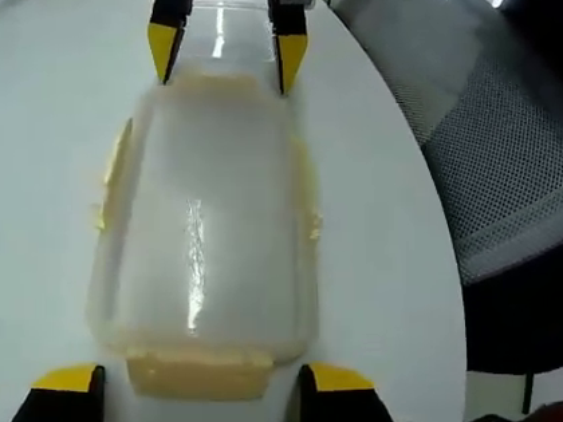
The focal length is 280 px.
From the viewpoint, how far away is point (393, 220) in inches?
6.96

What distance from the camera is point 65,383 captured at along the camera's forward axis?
0.207ft

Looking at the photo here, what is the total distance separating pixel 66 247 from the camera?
0.122 m

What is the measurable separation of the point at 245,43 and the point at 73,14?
1.009ft

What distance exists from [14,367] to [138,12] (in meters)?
0.399

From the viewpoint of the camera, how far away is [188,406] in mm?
102

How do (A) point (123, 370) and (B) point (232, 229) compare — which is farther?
(B) point (232, 229)

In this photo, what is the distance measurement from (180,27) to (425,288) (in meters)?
0.233

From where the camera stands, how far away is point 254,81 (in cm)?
21.5

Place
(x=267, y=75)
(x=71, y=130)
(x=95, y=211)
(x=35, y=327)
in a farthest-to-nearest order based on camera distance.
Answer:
(x=267, y=75) > (x=71, y=130) > (x=95, y=211) > (x=35, y=327)

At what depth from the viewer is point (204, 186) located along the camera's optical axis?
0.158 m

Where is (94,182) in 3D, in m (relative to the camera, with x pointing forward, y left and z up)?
(0.144, 0.111, 0.019)

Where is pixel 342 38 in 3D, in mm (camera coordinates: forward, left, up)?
(303, -88, 213)

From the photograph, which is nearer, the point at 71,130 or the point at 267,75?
the point at 71,130

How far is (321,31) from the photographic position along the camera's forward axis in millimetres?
301

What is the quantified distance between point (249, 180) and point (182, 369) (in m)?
0.109

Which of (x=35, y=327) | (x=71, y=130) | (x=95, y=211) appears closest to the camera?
(x=35, y=327)

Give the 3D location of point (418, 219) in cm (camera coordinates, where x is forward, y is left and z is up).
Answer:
(18.3, -9.7, -0.4)

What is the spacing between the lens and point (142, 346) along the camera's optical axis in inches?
4.33

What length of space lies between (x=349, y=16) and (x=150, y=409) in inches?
20.39

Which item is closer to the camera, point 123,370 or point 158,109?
point 123,370

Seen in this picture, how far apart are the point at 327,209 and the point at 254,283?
0.063 metres

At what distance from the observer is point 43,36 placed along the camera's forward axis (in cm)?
23.1
